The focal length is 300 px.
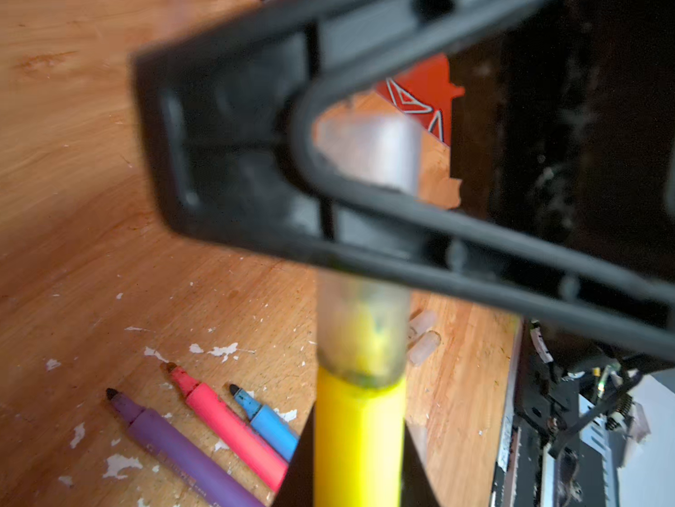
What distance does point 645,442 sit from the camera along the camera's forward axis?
33.2 cm

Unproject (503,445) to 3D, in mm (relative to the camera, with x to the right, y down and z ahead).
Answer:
(151, 162, 278)

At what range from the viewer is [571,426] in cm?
29.9

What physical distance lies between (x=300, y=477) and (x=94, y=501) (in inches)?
7.16

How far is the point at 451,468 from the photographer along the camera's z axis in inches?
9.92

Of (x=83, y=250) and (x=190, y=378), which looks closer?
(x=190, y=378)

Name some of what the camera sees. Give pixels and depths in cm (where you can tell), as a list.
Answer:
- blue pen [266,423]: 21.2 cm
- clear cap [360,326]
- yellow pen [358,448]

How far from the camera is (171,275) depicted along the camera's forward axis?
25.0 cm

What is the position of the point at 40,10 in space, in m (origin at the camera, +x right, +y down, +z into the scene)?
(-0.328, -0.251, 0.337)

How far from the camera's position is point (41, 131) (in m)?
0.27

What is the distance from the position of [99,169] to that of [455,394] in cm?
37.2

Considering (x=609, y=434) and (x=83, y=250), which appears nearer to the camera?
(x=83, y=250)

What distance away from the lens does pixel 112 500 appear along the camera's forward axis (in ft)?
0.59

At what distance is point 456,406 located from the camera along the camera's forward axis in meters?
0.28

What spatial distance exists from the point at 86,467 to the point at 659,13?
27.4 cm

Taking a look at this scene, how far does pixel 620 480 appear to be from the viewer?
0.30 metres

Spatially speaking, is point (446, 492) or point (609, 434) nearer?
point (446, 492)

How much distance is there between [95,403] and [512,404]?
0.34m
